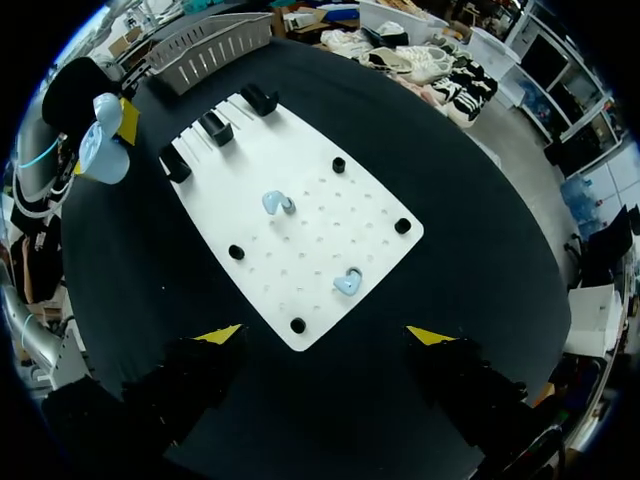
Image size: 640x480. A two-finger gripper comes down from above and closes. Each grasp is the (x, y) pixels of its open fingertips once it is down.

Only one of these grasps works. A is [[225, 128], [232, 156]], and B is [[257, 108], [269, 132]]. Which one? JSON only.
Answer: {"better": "A", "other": "misses"}

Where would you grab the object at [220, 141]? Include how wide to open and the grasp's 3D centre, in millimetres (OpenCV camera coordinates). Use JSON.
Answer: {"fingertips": [[209, 145], [250, 139]], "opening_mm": 51, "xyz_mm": [-102, -117, 188]}

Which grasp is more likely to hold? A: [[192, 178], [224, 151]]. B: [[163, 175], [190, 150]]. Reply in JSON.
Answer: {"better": "B", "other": "misses"}

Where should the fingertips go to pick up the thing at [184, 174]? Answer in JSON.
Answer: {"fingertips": [[165, 178], [192, 153]]}

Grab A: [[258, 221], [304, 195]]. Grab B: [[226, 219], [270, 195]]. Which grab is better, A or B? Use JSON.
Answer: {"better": "A", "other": "slips"}

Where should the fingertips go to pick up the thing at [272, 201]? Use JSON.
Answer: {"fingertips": [[258, 227], [304, 192]]}

